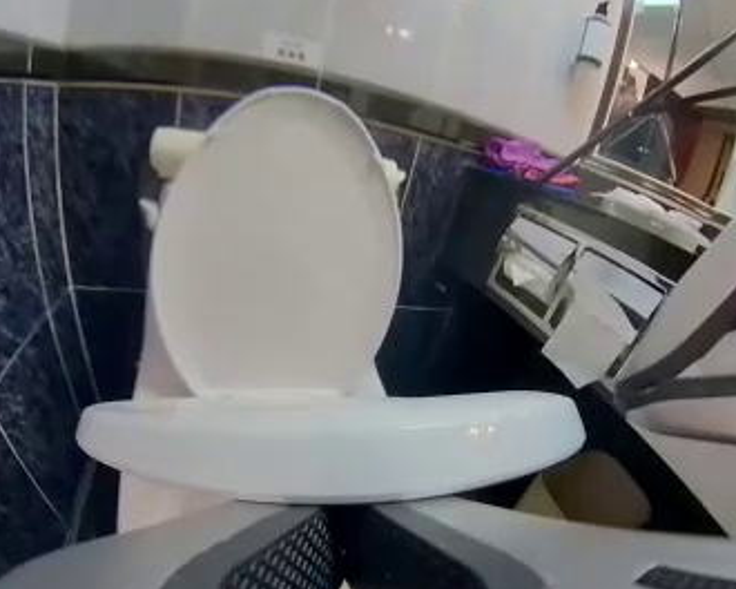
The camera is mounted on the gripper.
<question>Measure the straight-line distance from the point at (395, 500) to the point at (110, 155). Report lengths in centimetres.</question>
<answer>My estimate is 69.2 centimeters.</answer>
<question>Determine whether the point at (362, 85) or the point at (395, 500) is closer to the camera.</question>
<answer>The point at (395, 500) is in front.</answer>
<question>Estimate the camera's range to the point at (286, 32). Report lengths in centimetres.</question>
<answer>Maybe 49.2 centimeters.</answer>
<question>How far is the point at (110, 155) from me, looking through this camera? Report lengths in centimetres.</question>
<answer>Its depth is about 48.7 centimeters.</answer>
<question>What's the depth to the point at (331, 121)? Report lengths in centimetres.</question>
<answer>The camera is 42.6 centimeters from the point at (331, 121).</answer>
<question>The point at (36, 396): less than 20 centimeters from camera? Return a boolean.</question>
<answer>false</answer>
